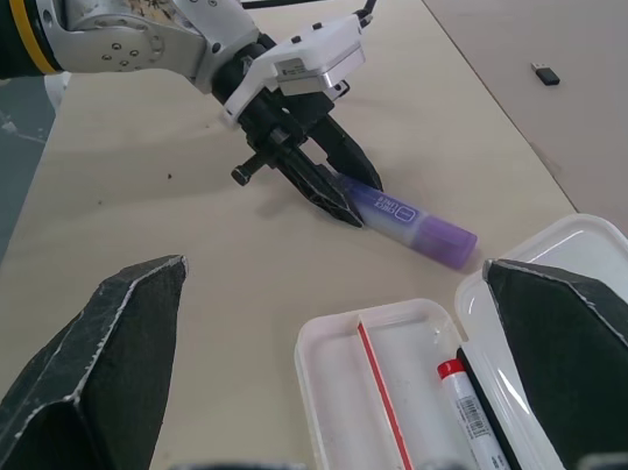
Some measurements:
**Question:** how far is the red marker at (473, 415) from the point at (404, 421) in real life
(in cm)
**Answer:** Approx. 3.5 centimeters

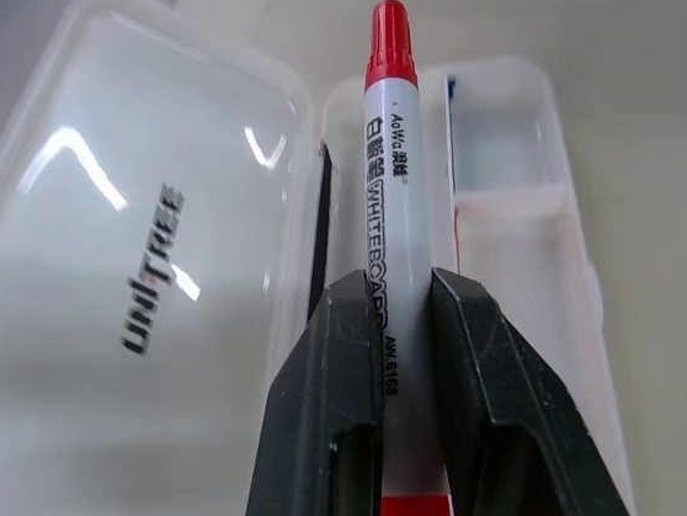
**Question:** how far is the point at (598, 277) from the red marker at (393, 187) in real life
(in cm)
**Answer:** Approx. 9.0 centimeters

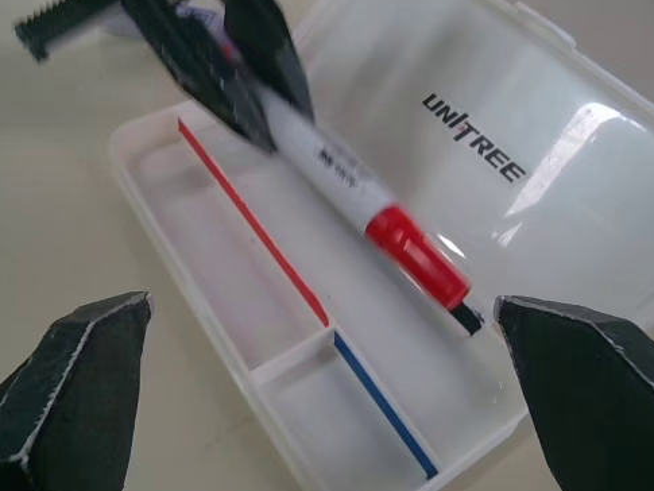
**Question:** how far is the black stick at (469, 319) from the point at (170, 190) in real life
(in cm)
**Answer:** Approx. 14.2 centimeters

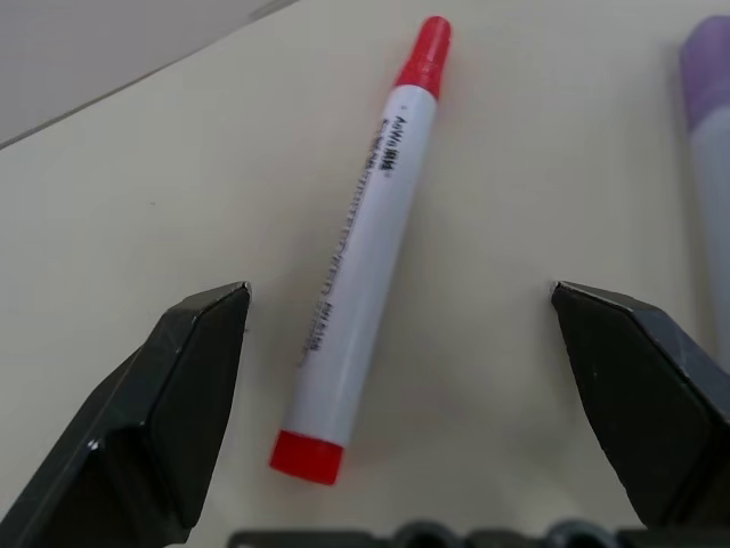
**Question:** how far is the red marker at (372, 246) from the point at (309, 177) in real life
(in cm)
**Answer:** Approx. 2.9 centimeters

